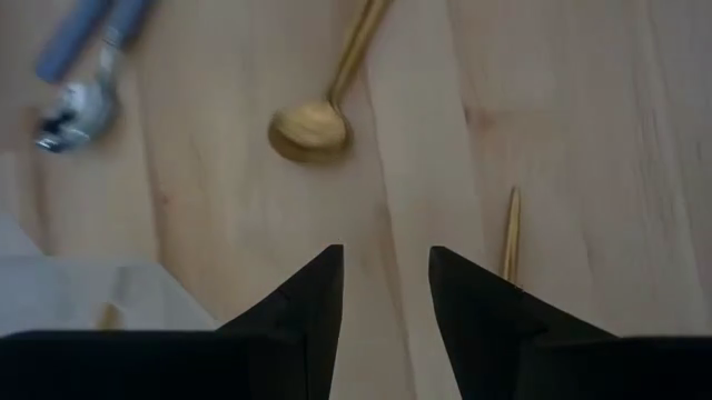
What's the sideways correction so the jaws line up with the gold spoon at (309, 128)? I need it in millimetres. Answer: Left by 34 mm.
Which way to the handle at (60, 53) from the tool tip, left or right? Answer: Left.
In the wrist-mounted camera's picture, how far above or below the tool's aim does the gold spoon at (309, 128) appear? I need it in millimetres. Answer: Up by 30 mm.
